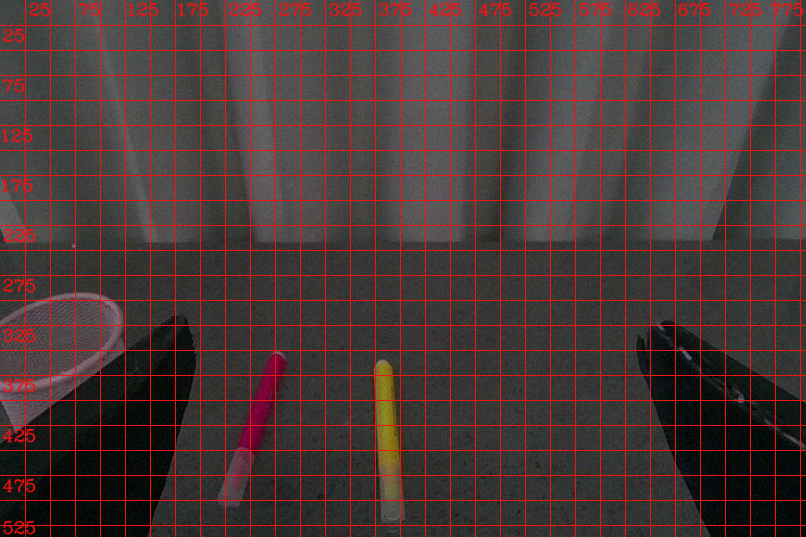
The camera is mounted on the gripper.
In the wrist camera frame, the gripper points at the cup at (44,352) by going down.
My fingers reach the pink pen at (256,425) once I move 89 mm left, 271 mm down and 196 mm forward.
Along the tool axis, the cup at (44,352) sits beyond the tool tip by 203 mm.
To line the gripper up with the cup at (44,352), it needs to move 232 mm left.
